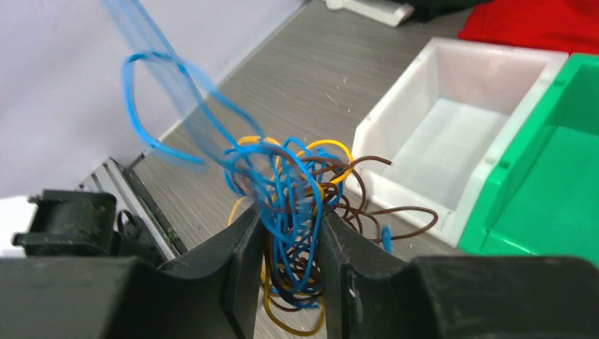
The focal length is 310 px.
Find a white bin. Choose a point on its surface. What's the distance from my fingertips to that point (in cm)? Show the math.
Where the fingertips would meet: at (289, 210), depth ≈ 14.9 cm
White bin: at (441, 125), depth ≈ 35.4 cm
Forward = object depth - fingertip depth = 35.4 - 14.9 = 20.5 cm
Right of the fingertips ≈ 17.3 cm
Down from the fingertips ≈ -7.4 cm
Total distance = √(forward² + right² + down²) = √(20.5² + 17.3² + (-7.4)²) = 27.8 cm
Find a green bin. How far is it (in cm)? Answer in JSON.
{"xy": [535, 212], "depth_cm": 26.5}
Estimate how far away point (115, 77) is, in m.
0.566
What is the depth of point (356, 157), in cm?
30.7
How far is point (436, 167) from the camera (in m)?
0.328
